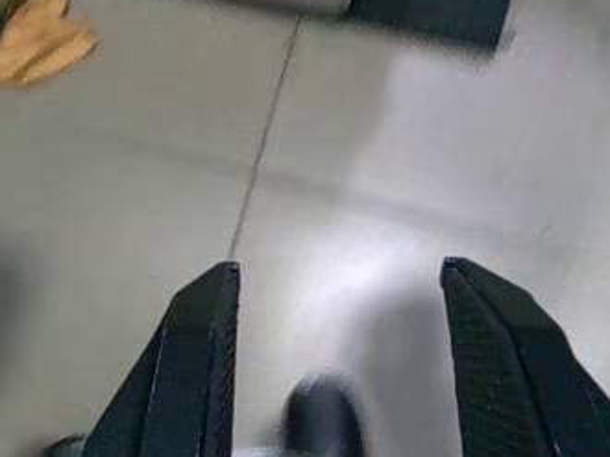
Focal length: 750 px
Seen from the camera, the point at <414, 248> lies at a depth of 66 centimetres.
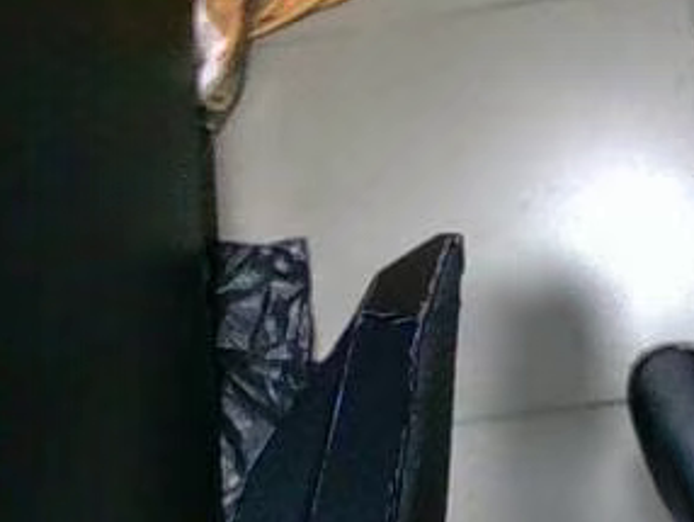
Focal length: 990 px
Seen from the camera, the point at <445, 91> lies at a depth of 69 centimetres.
